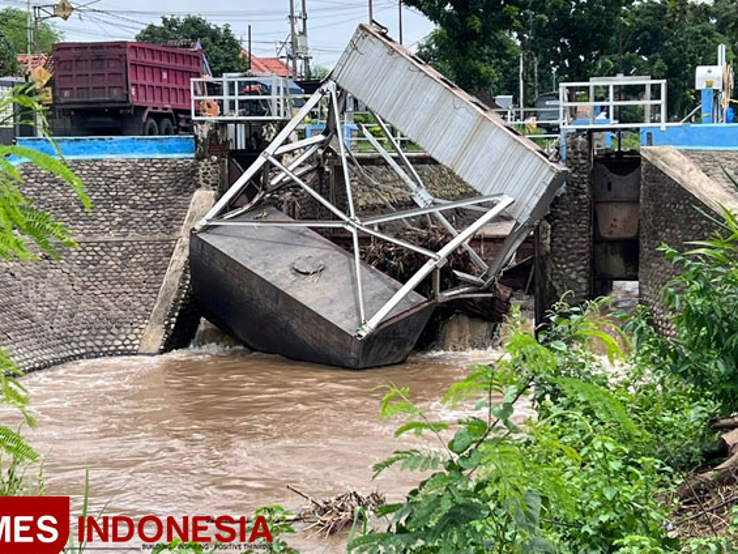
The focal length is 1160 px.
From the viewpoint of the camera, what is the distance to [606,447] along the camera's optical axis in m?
5.68

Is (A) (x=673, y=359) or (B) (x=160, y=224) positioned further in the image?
(B) (x=160, y=224)

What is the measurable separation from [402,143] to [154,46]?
7781 millimetres

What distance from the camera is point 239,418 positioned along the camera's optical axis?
1426 centimetres

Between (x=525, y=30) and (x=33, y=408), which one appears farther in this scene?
(x=525, y=30)

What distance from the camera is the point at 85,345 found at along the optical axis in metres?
17.8

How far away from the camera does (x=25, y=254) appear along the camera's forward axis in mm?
3494

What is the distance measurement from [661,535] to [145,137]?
1826cm

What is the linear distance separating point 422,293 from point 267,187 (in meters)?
3.40

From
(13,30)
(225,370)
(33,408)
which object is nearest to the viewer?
(33,408)

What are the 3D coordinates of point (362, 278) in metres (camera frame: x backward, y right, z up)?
(-17.04, -0.10, -0.03)

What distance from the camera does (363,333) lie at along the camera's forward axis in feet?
52.7

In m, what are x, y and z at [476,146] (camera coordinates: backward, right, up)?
(-16.85, 1.56, 1.89)

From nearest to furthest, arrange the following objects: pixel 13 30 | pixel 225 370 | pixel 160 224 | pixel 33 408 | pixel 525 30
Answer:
pixel 33 408
pixel 225 370
pixel 160 224
pixel 525 30
pixel 13 30

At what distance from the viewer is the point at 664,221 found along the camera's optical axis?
18.2 metres

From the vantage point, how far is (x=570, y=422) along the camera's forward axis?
6828mm

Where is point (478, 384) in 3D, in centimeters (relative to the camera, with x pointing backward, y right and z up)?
(-418, 40, -39)

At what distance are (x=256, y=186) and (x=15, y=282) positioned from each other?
4.40 meters

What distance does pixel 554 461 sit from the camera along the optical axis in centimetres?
547

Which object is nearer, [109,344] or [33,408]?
[33,408]

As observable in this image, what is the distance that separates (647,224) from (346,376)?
6.02m

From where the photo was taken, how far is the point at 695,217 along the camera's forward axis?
678 inches

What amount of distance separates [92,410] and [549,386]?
30.9 ft
